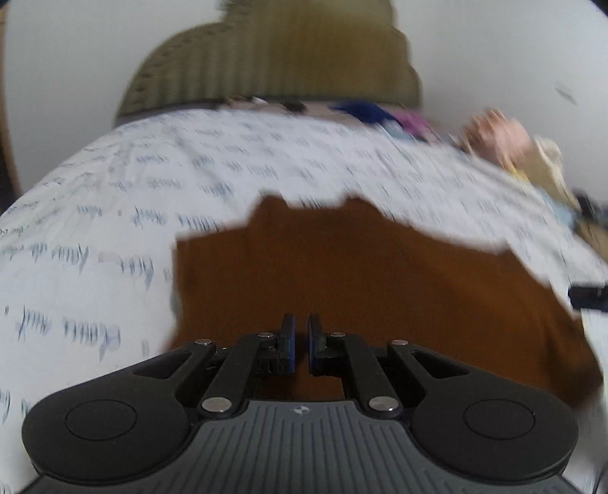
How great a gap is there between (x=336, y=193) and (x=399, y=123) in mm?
918

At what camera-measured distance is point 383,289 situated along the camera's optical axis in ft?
0.716

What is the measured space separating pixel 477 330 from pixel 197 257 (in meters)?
0.231

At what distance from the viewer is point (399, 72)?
1582 millimetres

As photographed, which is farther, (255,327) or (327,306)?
(327,306)

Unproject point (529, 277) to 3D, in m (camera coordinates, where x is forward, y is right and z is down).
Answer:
(0.276, 0.294, 0.032)

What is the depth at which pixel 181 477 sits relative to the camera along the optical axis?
3.6 centimetres

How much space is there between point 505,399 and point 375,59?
1830mm

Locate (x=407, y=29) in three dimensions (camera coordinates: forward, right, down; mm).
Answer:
(1431, 750, -1565)

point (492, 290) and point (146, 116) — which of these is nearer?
point (492, 290)

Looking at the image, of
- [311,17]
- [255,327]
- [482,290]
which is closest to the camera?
[255,327]

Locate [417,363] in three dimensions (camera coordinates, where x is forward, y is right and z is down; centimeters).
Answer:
(7.6, 3.5, 3.4)

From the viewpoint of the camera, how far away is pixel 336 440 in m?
0.049

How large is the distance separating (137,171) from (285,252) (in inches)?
9.06

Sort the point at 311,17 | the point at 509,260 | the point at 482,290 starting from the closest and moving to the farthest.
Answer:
the point at 482,290 < the point at 509,260 < the point at 311,17

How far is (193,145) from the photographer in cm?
38.9

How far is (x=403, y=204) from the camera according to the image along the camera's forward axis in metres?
0.373

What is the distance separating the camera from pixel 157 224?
23.8cm

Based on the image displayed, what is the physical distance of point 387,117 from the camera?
1.023 meters

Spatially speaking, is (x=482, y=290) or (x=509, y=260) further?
(x=509, y=260)

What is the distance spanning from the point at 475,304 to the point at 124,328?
27.1cm

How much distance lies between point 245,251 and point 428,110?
2.412 meters

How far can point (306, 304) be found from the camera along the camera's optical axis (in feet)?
0.640
